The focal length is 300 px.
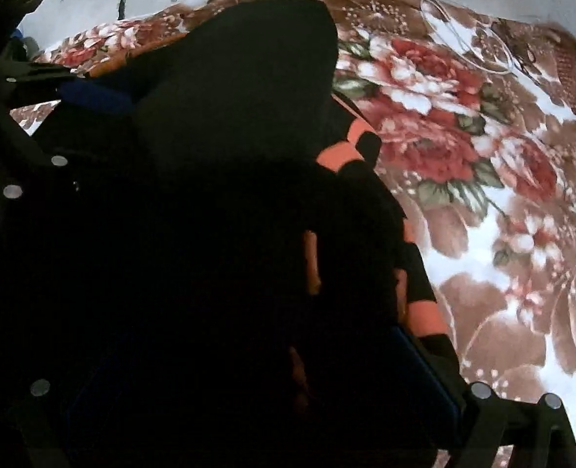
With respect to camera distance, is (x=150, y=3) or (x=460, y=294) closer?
(x=460, y=294)

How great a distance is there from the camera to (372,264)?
4.64 inches

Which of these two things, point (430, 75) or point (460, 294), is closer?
point (460, 294)

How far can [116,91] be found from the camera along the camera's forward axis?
17.5 centimetres

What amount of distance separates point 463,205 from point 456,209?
0.037 ft

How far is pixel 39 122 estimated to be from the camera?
34.2 cm

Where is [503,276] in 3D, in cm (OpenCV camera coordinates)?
(16.6, 3.1, 18.8)

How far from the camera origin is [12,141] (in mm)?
76

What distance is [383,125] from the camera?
0.29 metres

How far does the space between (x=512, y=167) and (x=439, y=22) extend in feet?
1.01

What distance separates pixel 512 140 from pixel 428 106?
116mm

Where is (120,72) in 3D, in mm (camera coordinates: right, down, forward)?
(-125, -127, 182)

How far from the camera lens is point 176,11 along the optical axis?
1.475ft

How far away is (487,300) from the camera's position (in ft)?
0.59

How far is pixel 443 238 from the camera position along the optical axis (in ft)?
0.69

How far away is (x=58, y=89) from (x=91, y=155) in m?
0.10

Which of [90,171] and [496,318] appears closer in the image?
[90,171]
